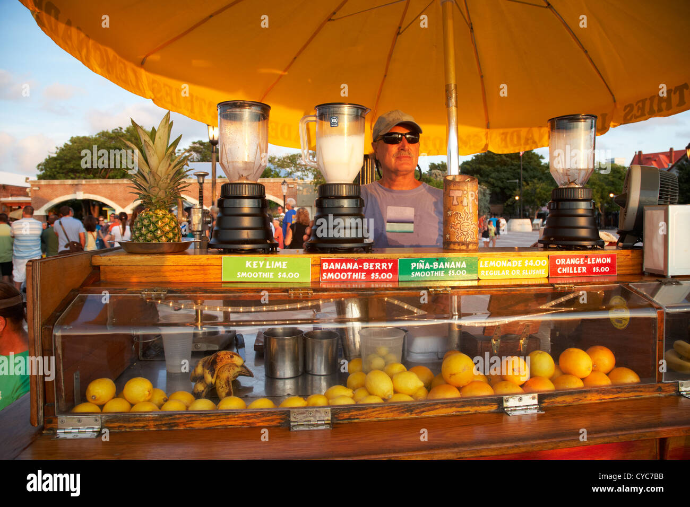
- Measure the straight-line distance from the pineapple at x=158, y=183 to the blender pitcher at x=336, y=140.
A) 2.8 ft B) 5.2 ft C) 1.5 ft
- C
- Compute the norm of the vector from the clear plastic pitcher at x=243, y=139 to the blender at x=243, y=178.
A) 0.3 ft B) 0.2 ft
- A
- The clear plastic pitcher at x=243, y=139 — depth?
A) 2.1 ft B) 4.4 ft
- B
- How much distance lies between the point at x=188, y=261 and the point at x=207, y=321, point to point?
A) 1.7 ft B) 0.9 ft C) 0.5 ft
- C
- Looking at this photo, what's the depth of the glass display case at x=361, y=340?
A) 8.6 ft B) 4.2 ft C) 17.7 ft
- B
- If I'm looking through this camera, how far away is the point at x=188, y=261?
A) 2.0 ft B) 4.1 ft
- B
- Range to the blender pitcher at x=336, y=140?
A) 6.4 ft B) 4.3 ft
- B
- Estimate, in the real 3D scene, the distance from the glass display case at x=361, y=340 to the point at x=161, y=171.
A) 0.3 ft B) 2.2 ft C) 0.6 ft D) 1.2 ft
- B
